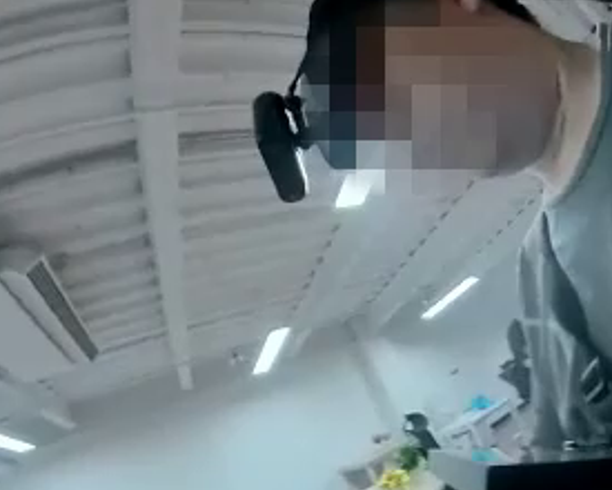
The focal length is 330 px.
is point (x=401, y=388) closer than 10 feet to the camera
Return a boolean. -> False
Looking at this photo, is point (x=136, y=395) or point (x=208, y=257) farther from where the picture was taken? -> Point (x=136, y=395).
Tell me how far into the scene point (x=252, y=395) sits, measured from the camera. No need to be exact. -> 14 feet.
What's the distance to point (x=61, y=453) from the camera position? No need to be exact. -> 10 feet.
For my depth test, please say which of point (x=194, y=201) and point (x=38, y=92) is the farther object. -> Point (x=194, y=201).
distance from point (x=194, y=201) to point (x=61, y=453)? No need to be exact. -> 12 feet.
